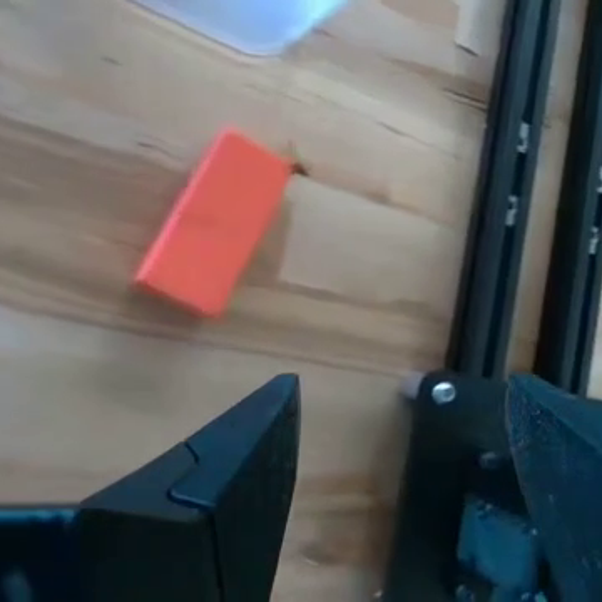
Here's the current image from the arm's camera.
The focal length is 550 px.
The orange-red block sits 0.107 m from the gripper's fingertips.
